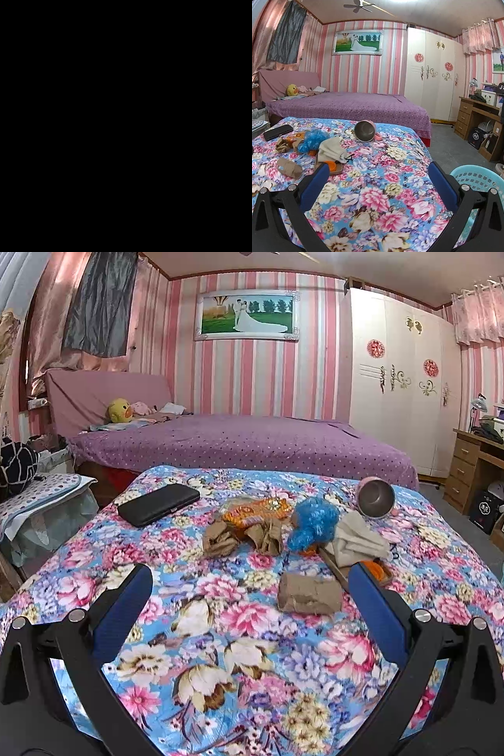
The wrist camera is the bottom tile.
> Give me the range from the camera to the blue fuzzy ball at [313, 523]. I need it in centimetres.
About 29.5 centimetres.
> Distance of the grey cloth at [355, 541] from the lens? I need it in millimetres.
About 291 millimetres from the camera.
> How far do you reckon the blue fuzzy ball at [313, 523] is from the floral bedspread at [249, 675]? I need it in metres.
I get 0.193 metres.
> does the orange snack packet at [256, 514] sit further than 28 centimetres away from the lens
Yes.
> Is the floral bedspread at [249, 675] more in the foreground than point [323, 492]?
Yes.
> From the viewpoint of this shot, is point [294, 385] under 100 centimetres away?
No.
